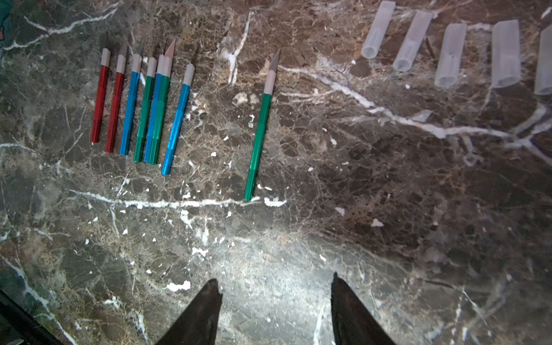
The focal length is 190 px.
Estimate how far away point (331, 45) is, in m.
0.17
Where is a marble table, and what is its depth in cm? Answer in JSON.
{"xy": [388, 209], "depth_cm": 15.1}
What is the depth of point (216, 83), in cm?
20.5
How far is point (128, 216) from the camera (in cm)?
23.2
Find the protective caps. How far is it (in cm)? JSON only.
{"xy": [450, 54], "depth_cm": 13.7}
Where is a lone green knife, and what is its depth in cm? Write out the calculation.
Pixel: (260, 131)
Endpoints: (248, 200), (275, 54)
Span in the image = sqrt((275 - 248)**2 + (200 - 54)**2) = 148 px
True span ~ 13.4 cm
Distance = focal length * true span / span in the image = 190 * 13.4 / 148 = 17.2 cm
